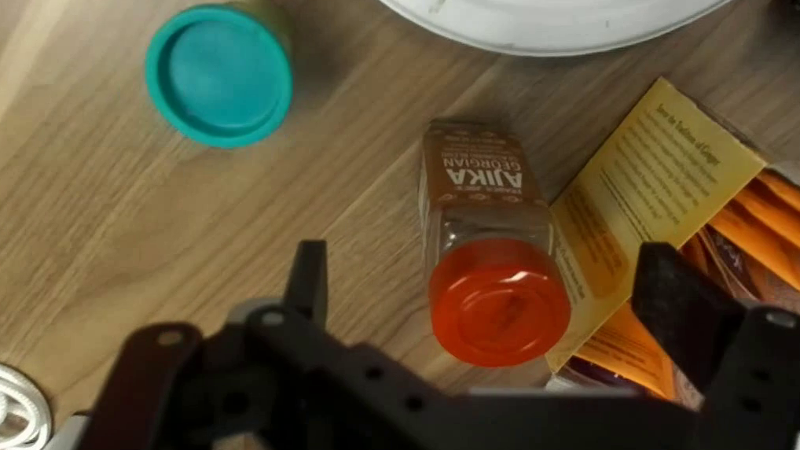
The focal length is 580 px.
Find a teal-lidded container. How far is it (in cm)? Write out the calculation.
Location: (221, 75)
Edges: (146, 82), (291, 70)
Apparent size = sqrt((291 - 146)^2 + (82 - 70)^2) = 145 px
Physical size: about 5.1 cm
Depth = focal length * physical size / apparent size = 580 * 5.1 / 145 = 20.4 cm
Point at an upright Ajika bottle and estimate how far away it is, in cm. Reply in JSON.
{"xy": [486, 167], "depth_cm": 22.0}
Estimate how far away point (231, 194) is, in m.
0.29
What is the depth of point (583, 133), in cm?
26.4
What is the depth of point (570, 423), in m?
0.09
